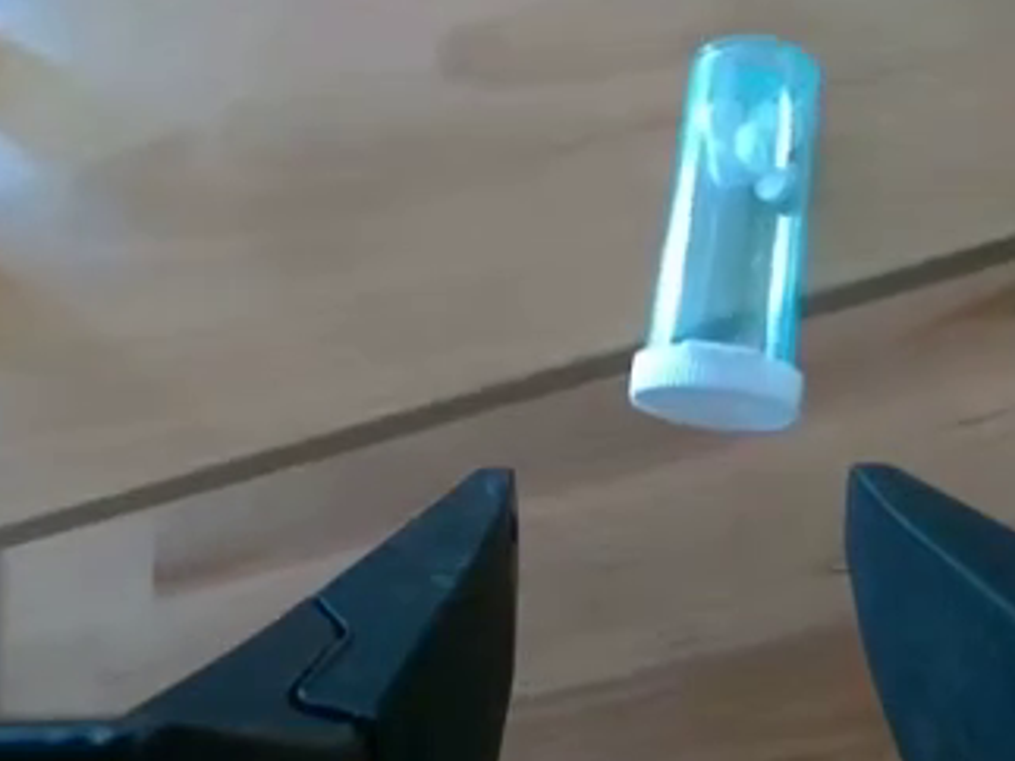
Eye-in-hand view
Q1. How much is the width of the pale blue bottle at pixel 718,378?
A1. 23 mm.

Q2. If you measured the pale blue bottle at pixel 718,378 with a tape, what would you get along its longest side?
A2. 67 mm.

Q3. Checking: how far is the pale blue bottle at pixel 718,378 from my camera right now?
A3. 156 mm.

